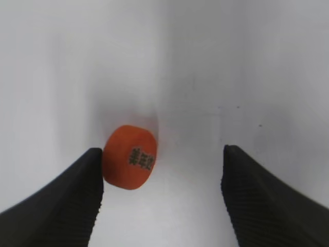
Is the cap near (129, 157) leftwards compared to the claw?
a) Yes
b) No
a
